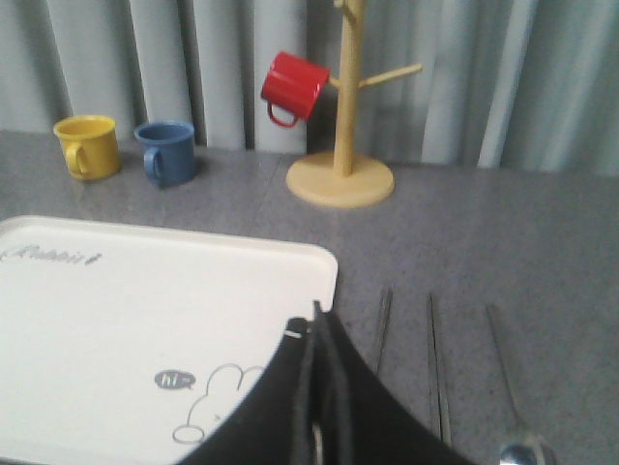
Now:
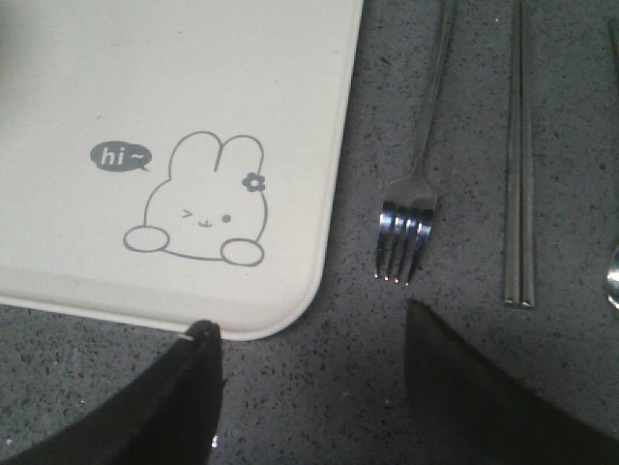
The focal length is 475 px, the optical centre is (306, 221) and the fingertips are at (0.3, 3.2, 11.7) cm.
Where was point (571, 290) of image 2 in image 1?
out of view
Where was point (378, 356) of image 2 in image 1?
out of view
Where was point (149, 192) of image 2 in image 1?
[192, 403]
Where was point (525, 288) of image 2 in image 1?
out of view
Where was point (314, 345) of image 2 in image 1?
out of view
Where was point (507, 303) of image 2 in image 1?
out of view
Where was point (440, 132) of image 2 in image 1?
[386, 368]
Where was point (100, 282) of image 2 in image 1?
[154, 464]
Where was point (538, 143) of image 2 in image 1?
[449, 377]
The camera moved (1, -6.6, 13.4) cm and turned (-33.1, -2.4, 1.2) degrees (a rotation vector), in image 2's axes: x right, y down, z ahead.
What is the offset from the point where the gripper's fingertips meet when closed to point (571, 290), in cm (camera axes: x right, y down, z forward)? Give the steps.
In image 1: out of view, so can't triangulate
Estimated depth: about 21.5 cm
Right of the camera: about 11.8 cm
Down from the camera: about 3.1 cm
Offset = (right, down, depth) - fingertips = (11.8, 3.1, 21.5) - (0.3, 3.2, 11.7) = (11.5, -0.1, 9.8) cm
Between the fingers? no
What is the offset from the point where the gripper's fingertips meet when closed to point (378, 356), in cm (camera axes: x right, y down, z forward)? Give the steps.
In image 1: out of view, so can't triangulate
Estimated depth: about 20.5 cm
Right of the camera = (x - centre x) * depth / focal length = (378 - 306) * 20.5 / 475 = 3.1 cm
Down from the camera = (y - centre y) * depth / focal length = (356 - 221) * 20.5 / 475 = 5.8 cm
Offset = (right, down, depth) - fingertips = (3.1, 5.8, 20.5) - (0.3, 3.2, 11.7) = (2.8, 2.6, 8.8) cm
Between the fingers? no
